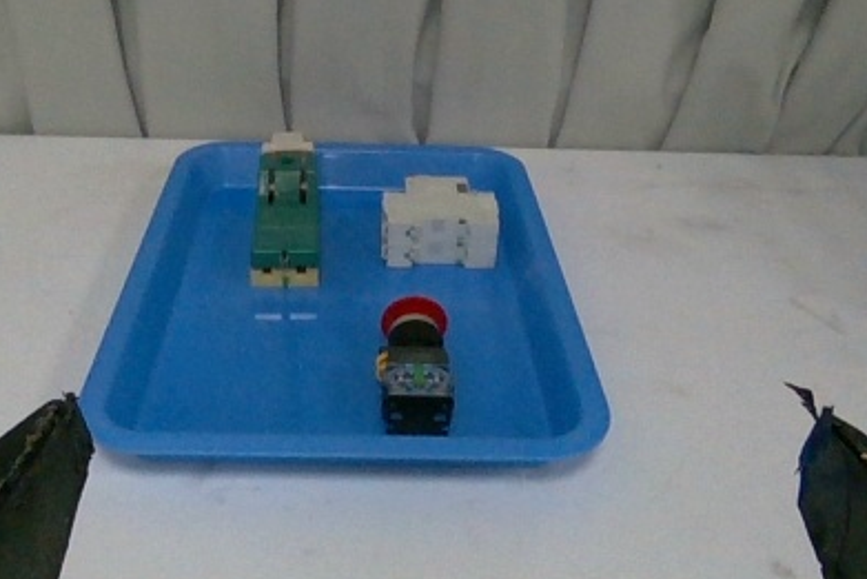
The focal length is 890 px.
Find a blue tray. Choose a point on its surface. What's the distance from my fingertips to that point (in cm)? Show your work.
Where the fingertips would meet: pixel (429, 407), depth ≈ 10.2 cm
Blue tray: pixel (216, 364), depth ≈ 50.3 cm
Forward = object depth - fingertip depth = 50.3 - 10.2 = 40.1 cm
Right of the fingertips ≈ -8.6 cm
Down from the fingertips ≈ 6.0 cm
Straight-line distance = √(forward² + right² + down²) = √(40.1² + (-8.6)² + 6.0²) = 41.4 cm
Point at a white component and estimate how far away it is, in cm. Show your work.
Location: (437, 220)
Edges: (382, 221), (497, 221)
Apparent size = 497 - 382 = 115 px
True size ≈ 7.5 cm
Depth = focal length · true size / apparent size = 890 · 7.5 / 115 = 58.0 cm
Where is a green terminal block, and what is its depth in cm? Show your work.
Location: (287, 254)
Edges: (256, 208), (318, 208)
Apparent size = 318 - 256 = 62 px
True size ≈ 4.2 cm
Depth = focal length · true size / apparent size = 890 · 4.2 / 62 = 60.3 cm
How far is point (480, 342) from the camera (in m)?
0.526
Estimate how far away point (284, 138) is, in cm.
66.6
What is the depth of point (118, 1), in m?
0.689
